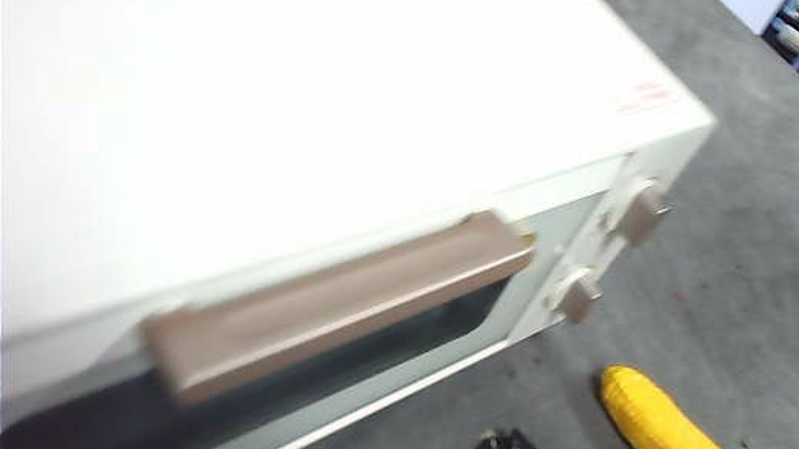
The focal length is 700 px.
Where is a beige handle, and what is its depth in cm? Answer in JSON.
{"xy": [220, 346], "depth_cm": 20.1}
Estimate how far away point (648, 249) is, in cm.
60.6
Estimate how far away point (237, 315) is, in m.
0.209
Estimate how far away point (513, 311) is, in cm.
40.9
